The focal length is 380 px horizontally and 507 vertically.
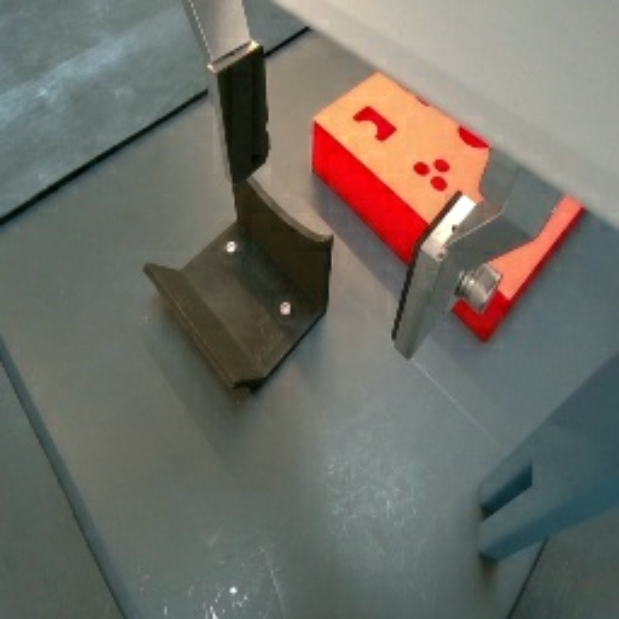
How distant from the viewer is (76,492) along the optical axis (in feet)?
0.90

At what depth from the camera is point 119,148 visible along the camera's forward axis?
1.444ft

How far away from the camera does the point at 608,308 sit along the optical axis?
0.35 m

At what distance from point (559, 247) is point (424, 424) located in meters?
0.22

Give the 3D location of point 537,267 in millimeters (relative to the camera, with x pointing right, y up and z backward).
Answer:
(201, 27, -320)

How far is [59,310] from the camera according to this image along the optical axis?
34.3cm

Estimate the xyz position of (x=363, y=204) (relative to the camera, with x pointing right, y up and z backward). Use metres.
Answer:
(0.062, 0.080, -0.381)

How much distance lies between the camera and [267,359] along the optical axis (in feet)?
1.04

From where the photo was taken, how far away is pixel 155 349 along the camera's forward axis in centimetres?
32.6

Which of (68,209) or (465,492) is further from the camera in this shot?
(68,209)

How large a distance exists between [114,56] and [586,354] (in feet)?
1.76

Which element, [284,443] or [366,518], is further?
[284,443]

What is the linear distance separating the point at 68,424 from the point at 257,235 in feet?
0.65

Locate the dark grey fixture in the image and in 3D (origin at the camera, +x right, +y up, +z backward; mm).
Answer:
[243,303], at (-53, 4, -339)

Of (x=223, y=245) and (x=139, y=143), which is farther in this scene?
(x=139, y=143)

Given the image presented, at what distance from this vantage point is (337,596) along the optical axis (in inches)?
9.77

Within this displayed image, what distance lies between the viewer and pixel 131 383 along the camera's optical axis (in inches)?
12.31

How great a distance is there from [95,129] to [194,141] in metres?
0.11
